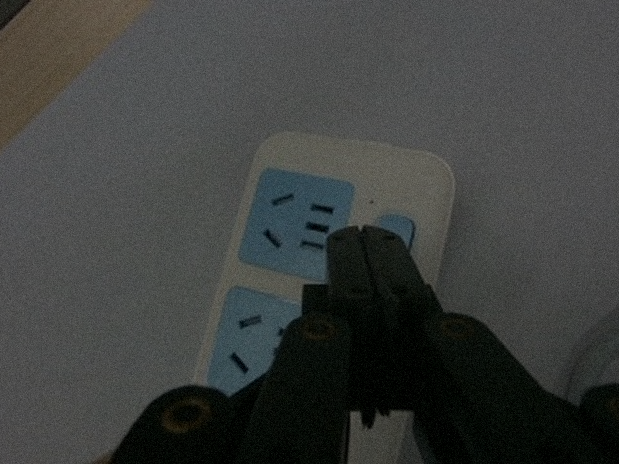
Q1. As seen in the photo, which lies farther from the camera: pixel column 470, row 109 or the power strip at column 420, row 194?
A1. pixel column 470, row 109

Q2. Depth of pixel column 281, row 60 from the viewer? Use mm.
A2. approximately 191 mm

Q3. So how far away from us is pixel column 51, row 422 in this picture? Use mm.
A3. approximately 185 mm

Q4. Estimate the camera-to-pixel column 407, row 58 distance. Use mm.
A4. approximately 176 mm

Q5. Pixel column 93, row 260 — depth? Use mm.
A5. approximately 196 mm

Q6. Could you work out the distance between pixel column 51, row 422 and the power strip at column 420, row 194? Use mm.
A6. approximately 183 mm

